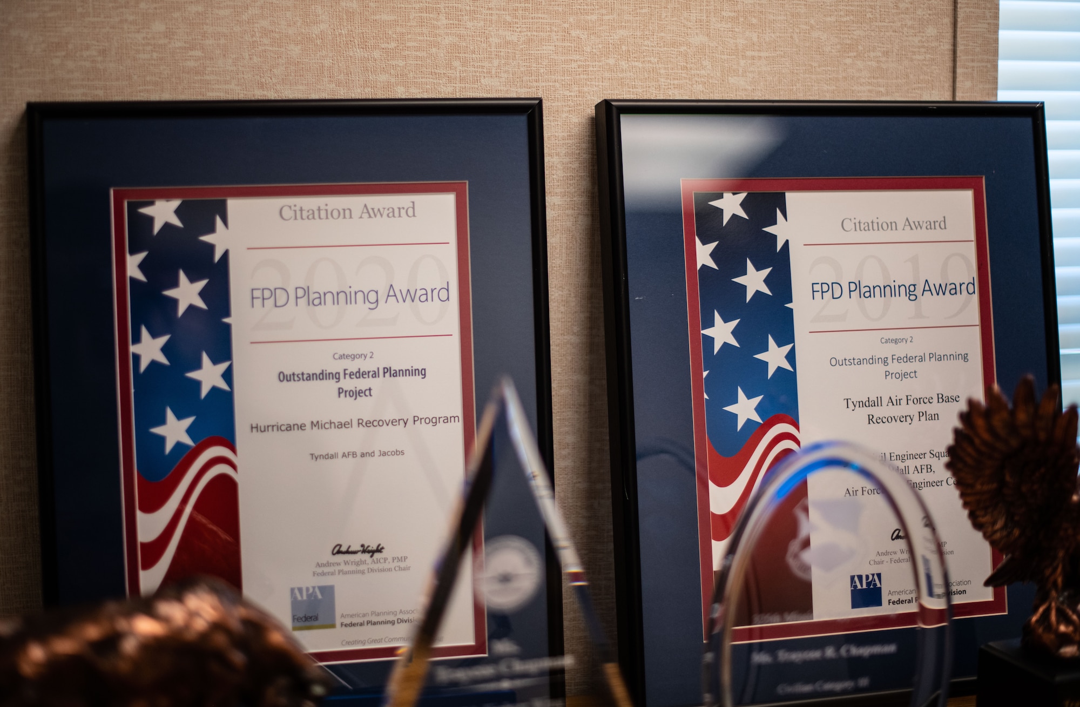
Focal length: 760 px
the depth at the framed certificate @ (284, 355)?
0.451 meters
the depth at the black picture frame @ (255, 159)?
0.451 meters
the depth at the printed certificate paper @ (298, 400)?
0.450 meters
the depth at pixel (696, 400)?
0.469 meters
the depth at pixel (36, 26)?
0.459 meters
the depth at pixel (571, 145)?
0.493 meters
